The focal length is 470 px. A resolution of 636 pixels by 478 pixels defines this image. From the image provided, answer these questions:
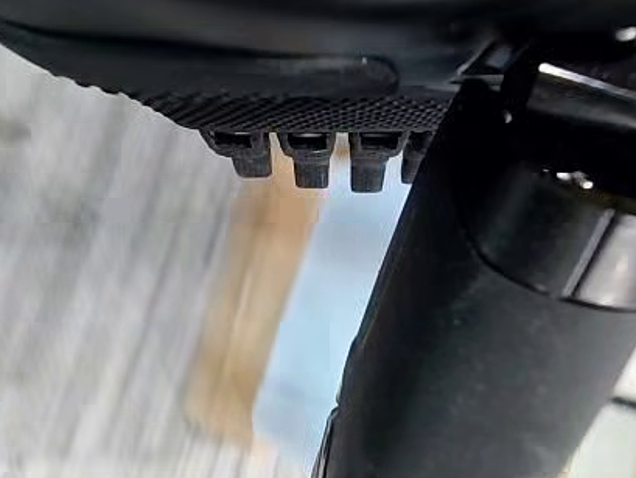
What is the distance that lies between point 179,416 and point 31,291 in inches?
13.22

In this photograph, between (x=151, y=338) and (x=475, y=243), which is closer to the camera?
(x=475, y=243)

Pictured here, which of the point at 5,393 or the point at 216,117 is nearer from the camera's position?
the point at 216,117

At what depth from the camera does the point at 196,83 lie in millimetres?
65

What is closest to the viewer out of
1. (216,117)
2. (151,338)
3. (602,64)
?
(602,64)

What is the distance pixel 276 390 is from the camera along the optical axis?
73.0 centimetres

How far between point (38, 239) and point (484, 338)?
0.662 m

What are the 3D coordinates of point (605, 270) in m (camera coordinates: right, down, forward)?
(0.035, 0.004, 0.055)

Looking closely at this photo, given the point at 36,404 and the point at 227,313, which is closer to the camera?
the point at 36,404

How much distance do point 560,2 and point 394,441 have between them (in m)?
0.065

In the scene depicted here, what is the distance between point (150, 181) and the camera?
2.313 feet

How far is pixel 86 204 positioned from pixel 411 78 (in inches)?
26.24

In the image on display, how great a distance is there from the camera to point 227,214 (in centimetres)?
82.0

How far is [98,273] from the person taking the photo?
67.8 cm

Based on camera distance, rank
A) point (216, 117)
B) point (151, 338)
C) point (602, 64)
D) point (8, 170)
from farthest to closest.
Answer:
point (151, 338), point (8, 170), point (216, 117), point (602, 64)

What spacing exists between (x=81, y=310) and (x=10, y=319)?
0.268 ft

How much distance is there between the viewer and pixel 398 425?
0.075 meters

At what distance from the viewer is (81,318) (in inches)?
26.49

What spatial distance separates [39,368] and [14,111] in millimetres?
322

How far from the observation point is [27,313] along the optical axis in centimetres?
62.2

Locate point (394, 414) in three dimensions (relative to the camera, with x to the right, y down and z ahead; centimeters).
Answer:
(1.2, 2.7, 7.5)

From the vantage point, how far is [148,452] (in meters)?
0.799

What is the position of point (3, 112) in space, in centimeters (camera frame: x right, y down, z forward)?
(-35.6, -14.5, 56.4)
